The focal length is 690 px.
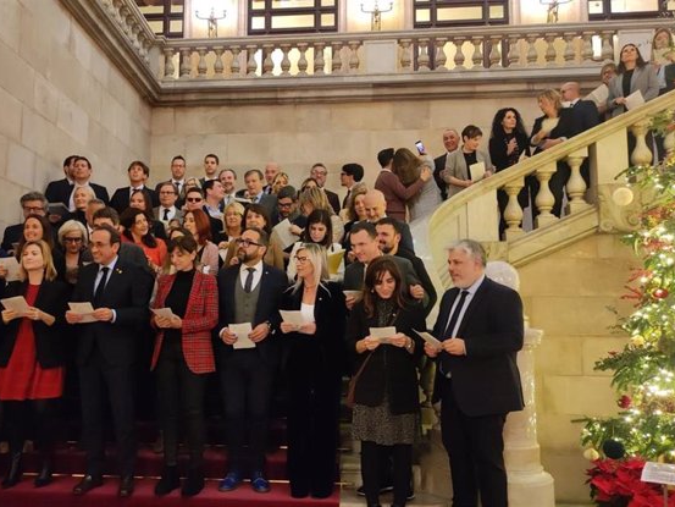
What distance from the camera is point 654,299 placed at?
4582mm

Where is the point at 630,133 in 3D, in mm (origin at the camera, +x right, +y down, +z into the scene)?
(2695, -1102, 6494)

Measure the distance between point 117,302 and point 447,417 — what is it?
218cm

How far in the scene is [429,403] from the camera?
4.84 metres

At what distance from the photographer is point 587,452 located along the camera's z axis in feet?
14.8

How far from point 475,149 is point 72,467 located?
485 cm

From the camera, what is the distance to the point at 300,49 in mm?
11258

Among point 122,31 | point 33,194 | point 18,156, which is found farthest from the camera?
point 122,31

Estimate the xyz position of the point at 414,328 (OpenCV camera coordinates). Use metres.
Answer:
(0.45, 0.43, 4.04)

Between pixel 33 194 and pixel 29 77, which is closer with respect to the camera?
pixel 33 194

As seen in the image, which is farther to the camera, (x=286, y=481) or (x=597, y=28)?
(x=597, y=28)

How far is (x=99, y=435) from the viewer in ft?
14.1

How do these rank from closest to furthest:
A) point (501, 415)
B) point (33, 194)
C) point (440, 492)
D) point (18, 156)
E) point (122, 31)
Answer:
point (501, 415)
point (440, 492)
point (33, 194)
point (18, 156)
point (122, 31)

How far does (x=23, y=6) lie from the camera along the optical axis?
7.40 meters

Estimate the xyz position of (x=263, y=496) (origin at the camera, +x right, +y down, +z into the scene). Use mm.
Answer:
(-451, 1470, 4168)

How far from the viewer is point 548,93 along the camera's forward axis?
719cm

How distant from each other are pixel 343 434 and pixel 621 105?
4.63 m

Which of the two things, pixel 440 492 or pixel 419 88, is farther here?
pixel 419 88

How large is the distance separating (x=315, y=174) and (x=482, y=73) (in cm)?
399

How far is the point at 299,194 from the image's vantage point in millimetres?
6448

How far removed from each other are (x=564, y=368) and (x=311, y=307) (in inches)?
111

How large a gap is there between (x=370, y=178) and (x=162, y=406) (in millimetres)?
7139

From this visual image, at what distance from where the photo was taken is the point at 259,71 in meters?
11.2
